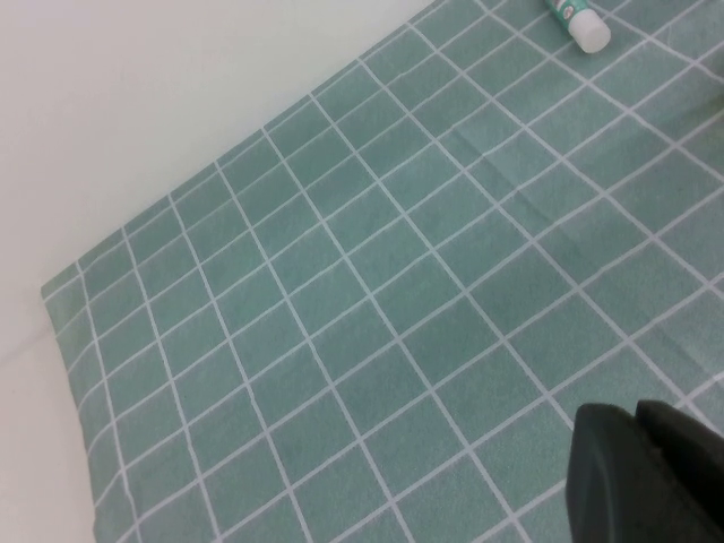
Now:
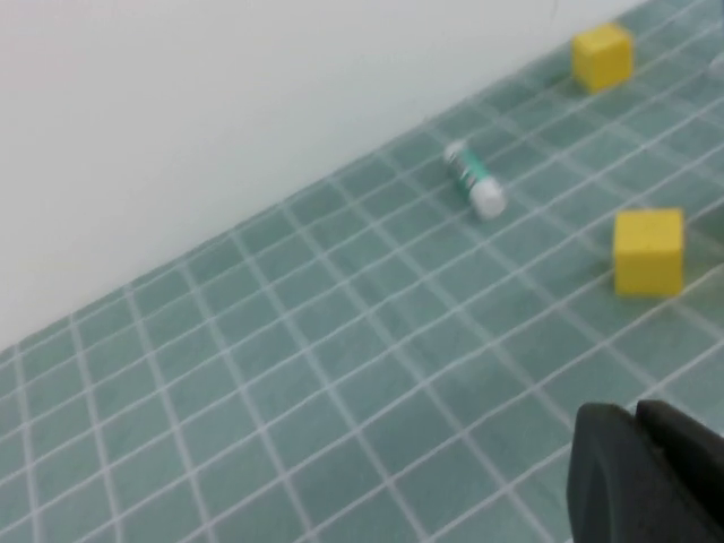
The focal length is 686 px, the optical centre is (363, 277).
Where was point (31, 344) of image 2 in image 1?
[136, 226]
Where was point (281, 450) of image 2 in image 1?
[392, 315]
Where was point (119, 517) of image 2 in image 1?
[247, 383]
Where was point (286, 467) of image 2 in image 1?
[399, 331]
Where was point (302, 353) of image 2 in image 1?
[402, 218]
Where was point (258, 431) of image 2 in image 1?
[367, 298]
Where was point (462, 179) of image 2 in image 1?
[558, 10]
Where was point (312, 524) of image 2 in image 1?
[432, 382]
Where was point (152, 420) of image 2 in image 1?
[263, 292]
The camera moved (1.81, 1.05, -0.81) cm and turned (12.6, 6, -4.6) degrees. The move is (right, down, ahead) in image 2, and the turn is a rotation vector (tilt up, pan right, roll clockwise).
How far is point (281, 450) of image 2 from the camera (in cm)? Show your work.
In image 1: (392, 315)
Lens distortion: small
With the camera's turn undone = (392, 315) rotated by (-12.6, -6, 4.6) degrees = (310, 470)
Disparity in x = 310 - 281 = 29 px
Pixels from centre = 310 - 363 = -53 px
Depth = (focal length * move right - pixels from centre * move ahead) / disparity = (686 * 1.81 - (-53) * (-0.81)) / 29 = (1241.66 - 42.93) / 29 = 1198.73 / 29 = 41.3 cm
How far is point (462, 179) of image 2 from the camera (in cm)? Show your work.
In image 1: (558, 10)
Lens distortion: small
With the camera's turn undone = (558, 10) rotated by (-12.6, -6, 4.6) degrees = (487, 189)
Disparity in x = 487 - 462 = 25 px
Pixels from centre = 487 - 363 = 124 px
Depth = (focal length * move right - pixels from centre * move ahead) / disparity = (686 * 1.81 - 124 * (-0.81)) / 25 = (1241.66 - (-100.44)) / 25 = 1342.1 / 25 = 53.7 cm
